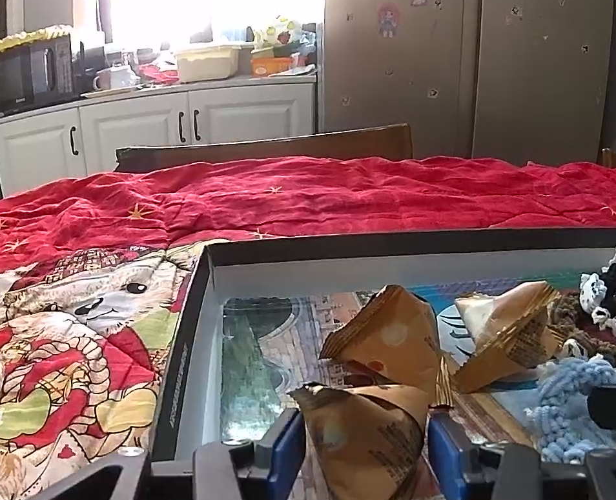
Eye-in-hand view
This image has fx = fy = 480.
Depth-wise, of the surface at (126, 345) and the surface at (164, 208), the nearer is the surface at (126, 345).
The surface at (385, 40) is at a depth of 126.5 cm.
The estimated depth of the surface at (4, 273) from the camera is 34.7 cm.
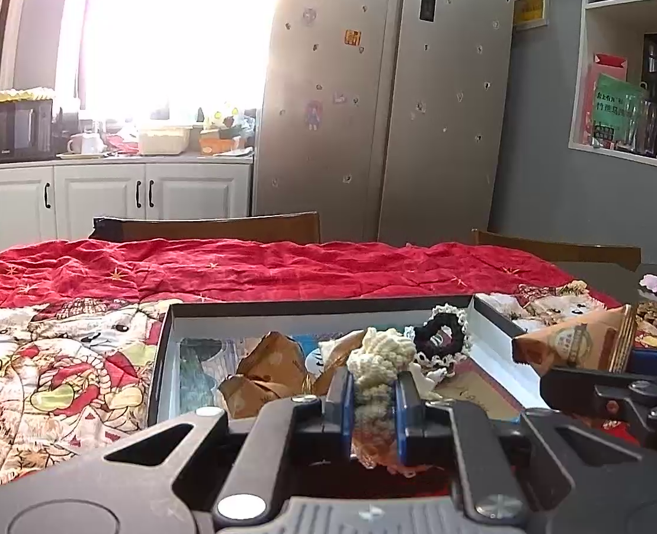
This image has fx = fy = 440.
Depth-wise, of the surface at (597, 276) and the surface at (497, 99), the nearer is the surface at (597, 276).
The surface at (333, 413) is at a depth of 10.8 cm.
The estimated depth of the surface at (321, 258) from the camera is 66.6 cm.
